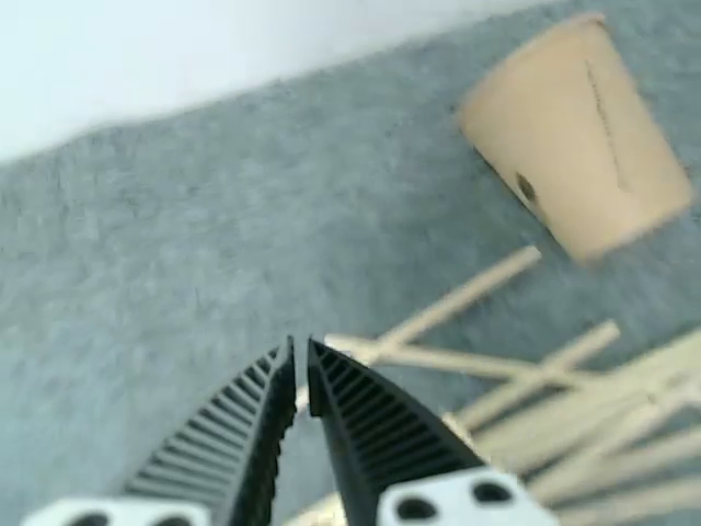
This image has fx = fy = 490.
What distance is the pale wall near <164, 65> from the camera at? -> 0.262 m, roughly.
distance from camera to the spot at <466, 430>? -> Depth: 0.217 m.
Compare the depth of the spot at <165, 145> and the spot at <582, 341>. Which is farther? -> I'd go with the spot at <165, 145>.
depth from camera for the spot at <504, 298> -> 0.237 m.
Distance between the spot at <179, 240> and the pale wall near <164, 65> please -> Close to 0.093 m.
